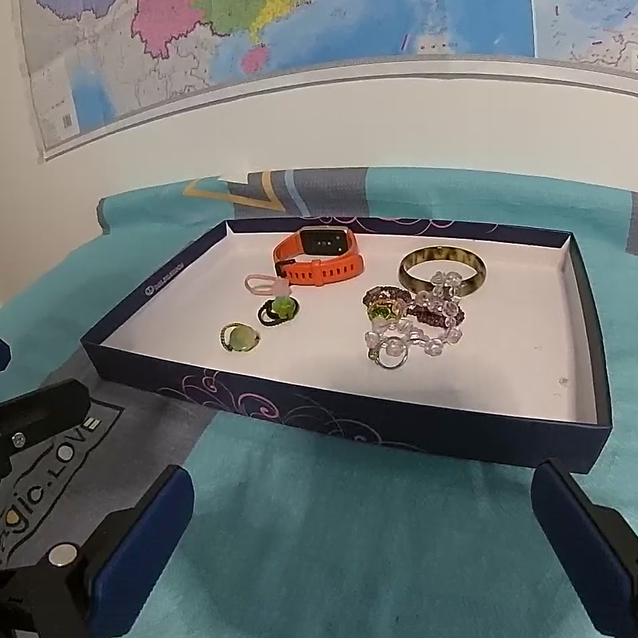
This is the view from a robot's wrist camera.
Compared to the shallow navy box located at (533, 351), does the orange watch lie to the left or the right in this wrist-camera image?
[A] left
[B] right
[A]
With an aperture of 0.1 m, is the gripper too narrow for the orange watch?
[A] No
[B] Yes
[A]
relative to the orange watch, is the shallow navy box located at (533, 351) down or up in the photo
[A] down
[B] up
[A]
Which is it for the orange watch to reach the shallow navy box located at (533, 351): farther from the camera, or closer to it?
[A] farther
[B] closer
[B]
